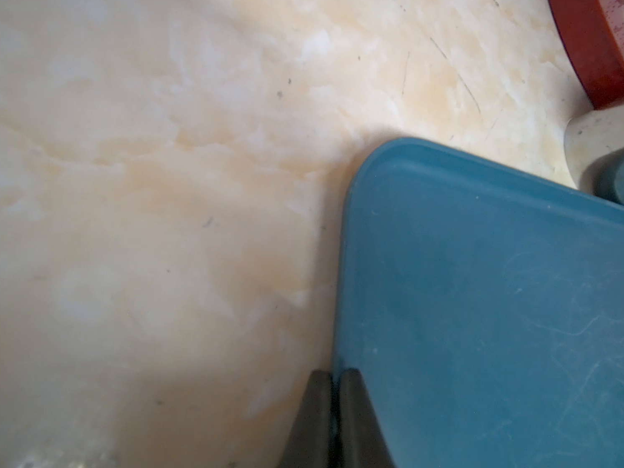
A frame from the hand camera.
Say how far the tool tip is from the blue tray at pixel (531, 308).
a. 4.2 cm
b. 6.8 cm
c. 2.7 cm
d. 10.8 cm
Answer: d
